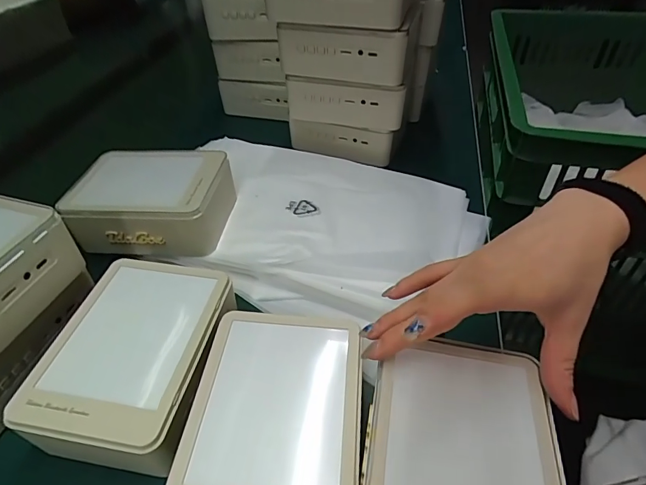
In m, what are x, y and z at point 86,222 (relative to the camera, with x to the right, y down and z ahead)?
(-0.219, -0.019, 0.381)

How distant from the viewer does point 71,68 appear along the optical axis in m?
1.068

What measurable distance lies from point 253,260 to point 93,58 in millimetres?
1006

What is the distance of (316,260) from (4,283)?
230 millimetres

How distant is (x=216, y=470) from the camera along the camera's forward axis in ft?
0.753

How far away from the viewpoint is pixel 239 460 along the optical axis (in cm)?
23.5

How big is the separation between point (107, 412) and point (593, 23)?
86.5cm

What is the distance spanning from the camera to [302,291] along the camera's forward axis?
0.374 meters

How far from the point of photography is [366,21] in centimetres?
40.0

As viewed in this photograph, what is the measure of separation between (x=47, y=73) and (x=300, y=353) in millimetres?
1147

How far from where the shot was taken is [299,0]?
40.3 cm

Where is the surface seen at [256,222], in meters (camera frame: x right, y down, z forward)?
(-0.070, -0.021, 0.434)

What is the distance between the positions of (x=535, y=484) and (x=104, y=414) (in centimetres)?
25.3

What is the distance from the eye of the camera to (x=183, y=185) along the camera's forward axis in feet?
1.298

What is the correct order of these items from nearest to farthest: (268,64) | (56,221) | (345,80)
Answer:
(56,221)
(345,80)
(268,64)

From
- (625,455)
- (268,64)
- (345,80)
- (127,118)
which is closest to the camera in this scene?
(625,455)

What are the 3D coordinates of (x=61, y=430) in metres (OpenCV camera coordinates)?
(-0.154, 0.111, 0.244)

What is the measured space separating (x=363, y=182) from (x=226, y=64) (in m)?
0.279

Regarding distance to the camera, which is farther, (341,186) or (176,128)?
(176,128)

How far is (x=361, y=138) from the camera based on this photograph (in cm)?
51.0

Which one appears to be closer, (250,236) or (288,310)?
(288,310)

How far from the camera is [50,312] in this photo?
0.322 m
